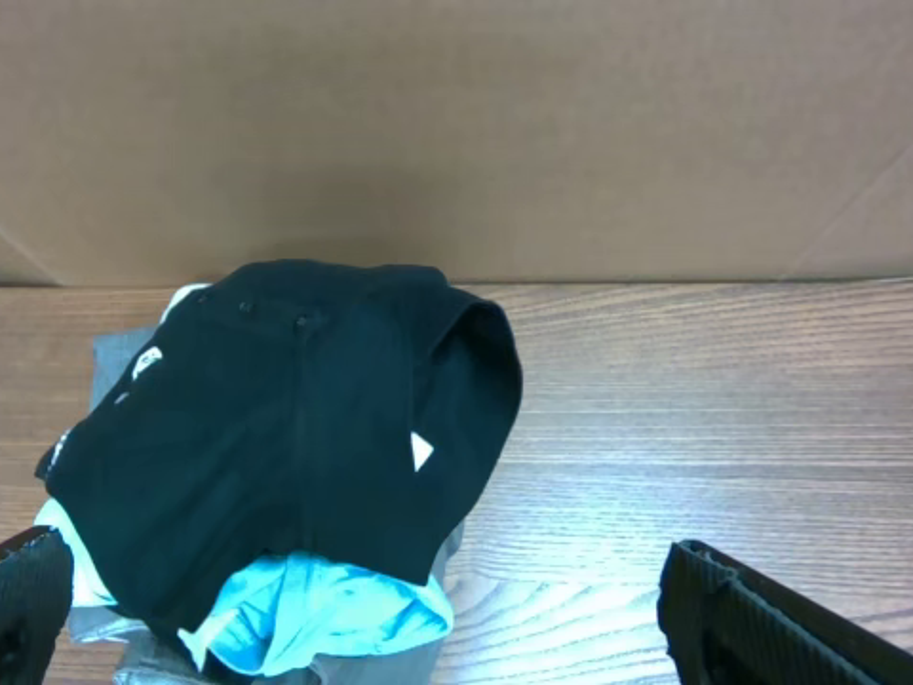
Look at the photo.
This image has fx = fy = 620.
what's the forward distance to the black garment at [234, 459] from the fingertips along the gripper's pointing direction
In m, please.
0.172 m.
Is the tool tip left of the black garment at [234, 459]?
No.
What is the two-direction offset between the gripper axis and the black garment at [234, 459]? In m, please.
Left 0.064 m and down 0.108 m.
